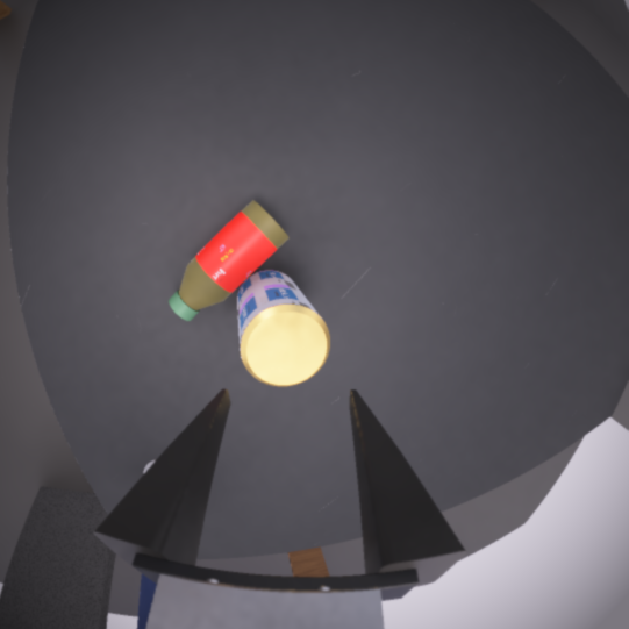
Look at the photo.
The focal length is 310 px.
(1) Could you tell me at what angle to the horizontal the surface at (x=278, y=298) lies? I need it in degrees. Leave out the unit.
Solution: 90
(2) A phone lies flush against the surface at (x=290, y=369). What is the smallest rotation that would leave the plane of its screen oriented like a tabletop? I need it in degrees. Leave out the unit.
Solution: 0
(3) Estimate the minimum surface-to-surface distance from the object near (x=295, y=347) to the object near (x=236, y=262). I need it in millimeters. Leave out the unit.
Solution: 5
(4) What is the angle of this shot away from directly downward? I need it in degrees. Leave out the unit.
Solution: 25
